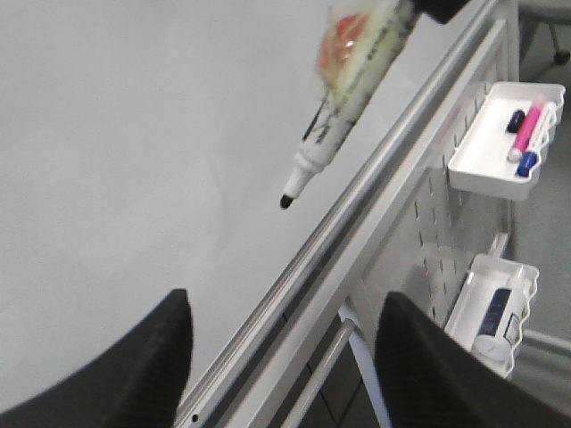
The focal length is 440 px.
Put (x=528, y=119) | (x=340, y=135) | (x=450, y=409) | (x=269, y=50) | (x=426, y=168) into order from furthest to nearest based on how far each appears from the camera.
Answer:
1. (x=528, y=119)
2. (x=426, y=168)
3. (x=269, y=50)
4. (x=340, y=135)
5. (x=450, y=409)

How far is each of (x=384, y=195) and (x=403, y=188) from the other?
0.027 metres

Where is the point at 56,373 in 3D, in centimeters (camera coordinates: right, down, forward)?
(-8.4, 6.5, 16.2)

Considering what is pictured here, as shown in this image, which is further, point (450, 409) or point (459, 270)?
point (459, 270)

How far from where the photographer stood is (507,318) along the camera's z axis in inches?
21.86

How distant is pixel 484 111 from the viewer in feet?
1.865

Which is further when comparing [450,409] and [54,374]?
[54,374]

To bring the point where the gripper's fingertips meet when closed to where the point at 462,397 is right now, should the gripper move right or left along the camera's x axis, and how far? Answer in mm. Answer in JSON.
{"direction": "right", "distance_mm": 28}

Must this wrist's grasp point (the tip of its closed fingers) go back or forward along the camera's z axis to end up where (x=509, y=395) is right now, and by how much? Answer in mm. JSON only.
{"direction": "back", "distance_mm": 44}

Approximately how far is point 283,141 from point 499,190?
332 millimetres

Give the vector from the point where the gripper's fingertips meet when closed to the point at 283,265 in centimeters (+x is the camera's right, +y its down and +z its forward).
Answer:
(-0.1, 0.8, 14.3)

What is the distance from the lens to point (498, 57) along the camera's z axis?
0.581 meters

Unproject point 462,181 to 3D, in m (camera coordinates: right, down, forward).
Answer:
(0.196, -0.016, 0.492)

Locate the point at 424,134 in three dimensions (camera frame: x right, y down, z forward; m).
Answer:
(0.132, -0.060, 0.423)

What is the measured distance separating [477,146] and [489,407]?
1.668 ft

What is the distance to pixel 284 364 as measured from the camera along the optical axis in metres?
0.263

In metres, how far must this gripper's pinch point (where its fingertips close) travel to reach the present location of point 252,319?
0.124

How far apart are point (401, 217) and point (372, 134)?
10.6 centimetres

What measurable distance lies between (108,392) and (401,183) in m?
0.341

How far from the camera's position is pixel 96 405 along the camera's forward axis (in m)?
0.064

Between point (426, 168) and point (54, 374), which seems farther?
point (426, 168)

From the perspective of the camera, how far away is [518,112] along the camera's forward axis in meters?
0.545

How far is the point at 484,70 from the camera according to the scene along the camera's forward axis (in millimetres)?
540

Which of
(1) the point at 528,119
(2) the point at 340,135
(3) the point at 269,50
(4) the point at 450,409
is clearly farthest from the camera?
(1) the point at 528,119

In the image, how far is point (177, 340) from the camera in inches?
3.88

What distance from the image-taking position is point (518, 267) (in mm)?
625

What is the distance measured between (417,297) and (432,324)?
16.32 inches
